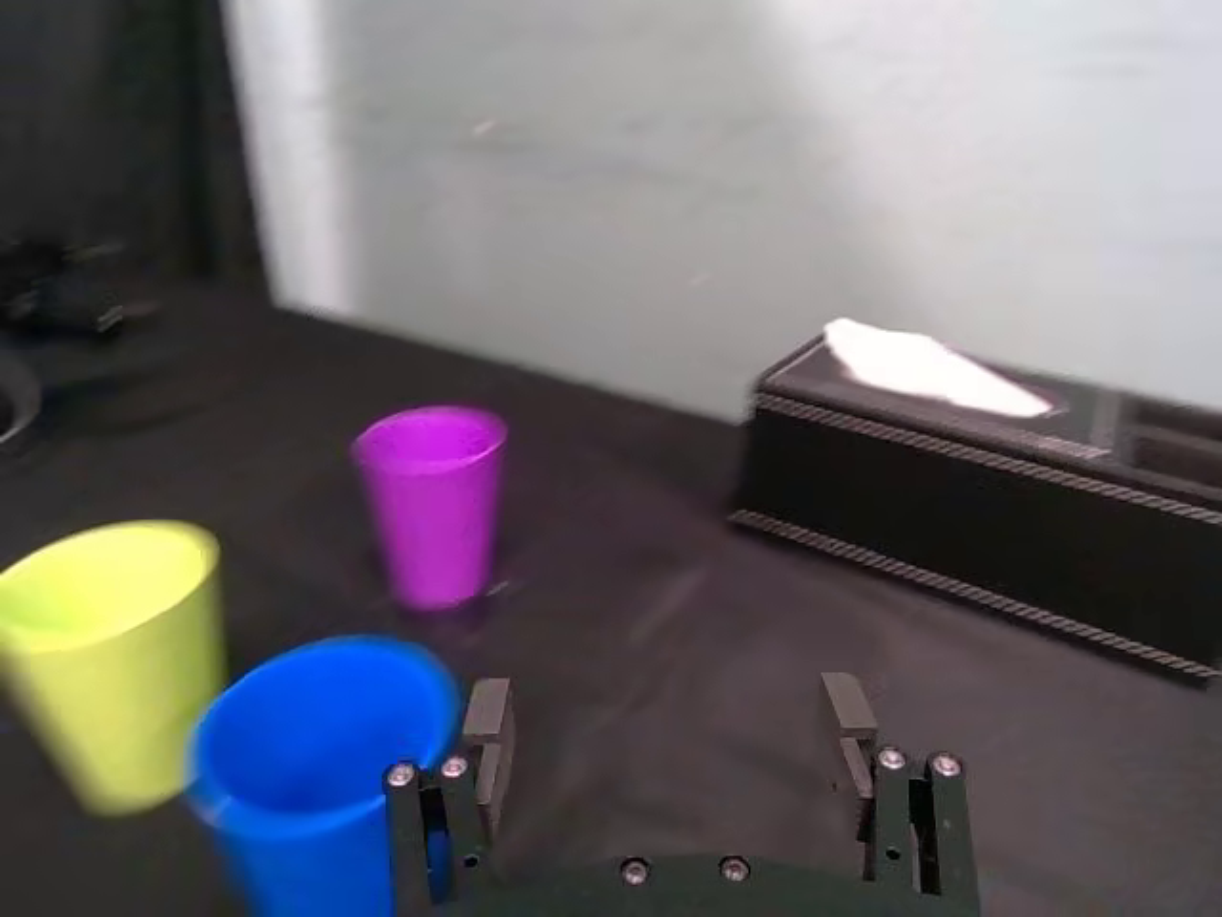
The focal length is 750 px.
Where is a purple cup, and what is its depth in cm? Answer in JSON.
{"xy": [426, 449], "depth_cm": 38.3}
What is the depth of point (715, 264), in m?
0.832
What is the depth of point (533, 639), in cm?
35.0
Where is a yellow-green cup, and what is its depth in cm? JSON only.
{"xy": [111, 650], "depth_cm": 22.0}
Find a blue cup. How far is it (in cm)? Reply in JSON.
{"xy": [294, 749], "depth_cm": 22.3}
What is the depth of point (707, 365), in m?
0.883
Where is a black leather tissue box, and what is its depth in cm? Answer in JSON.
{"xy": [1072, 520], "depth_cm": 34.2}
